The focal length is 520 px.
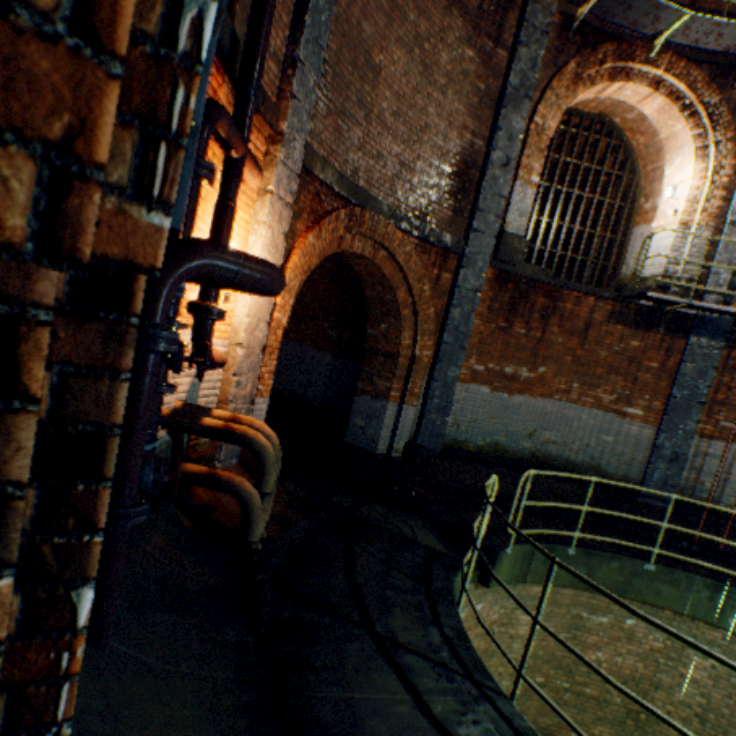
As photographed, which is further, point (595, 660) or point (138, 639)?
point (595, 660)

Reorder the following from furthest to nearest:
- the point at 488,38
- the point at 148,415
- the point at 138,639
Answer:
1. the point at 488,38
2. the point at 138,639
3. the point at 148,415

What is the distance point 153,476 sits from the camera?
3460mm

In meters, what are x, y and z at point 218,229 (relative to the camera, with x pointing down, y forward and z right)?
(-1.25, 4.85, -1.40)

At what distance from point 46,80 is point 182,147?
36 cm

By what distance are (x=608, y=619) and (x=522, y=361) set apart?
5.44m

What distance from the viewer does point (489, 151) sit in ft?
35.5

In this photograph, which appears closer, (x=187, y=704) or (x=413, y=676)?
(x=187, y=704)

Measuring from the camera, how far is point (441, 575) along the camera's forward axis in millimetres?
6113

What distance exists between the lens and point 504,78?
1086cm

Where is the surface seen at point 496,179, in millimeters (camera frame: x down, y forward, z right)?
(-3668, 10957, 2482)

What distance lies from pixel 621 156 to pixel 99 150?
17.3m

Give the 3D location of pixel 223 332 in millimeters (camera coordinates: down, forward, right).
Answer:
(-418, 6398, -1818)

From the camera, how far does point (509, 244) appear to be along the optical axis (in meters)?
11.3

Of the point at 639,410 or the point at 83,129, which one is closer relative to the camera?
the point at 83,129

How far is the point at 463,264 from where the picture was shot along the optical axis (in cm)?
1088

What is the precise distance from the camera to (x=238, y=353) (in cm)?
654

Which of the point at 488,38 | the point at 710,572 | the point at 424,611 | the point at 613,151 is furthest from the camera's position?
the point at 613,151

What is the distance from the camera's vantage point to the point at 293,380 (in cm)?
1325

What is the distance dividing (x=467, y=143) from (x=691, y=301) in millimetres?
5426

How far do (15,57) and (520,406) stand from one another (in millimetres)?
12311

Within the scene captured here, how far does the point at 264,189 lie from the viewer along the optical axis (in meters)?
6.49

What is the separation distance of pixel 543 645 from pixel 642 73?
11.7m
